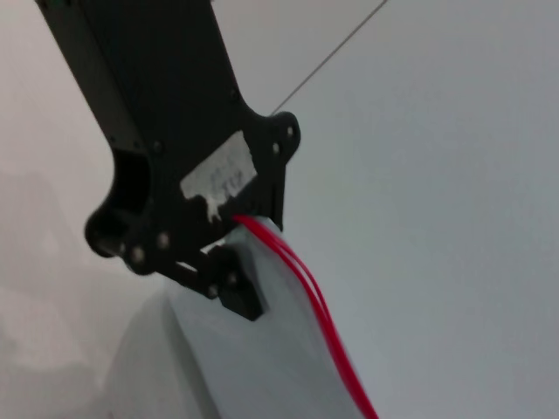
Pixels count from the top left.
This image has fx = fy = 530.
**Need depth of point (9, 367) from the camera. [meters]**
0.34m, roughly.

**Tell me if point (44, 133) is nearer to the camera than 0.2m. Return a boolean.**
false

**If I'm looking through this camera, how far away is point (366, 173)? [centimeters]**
It's roughly 49cm from the lens.

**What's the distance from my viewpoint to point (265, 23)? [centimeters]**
It's 63cm away.

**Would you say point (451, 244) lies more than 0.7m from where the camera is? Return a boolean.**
false

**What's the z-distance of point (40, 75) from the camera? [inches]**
Somewhere near 18in.

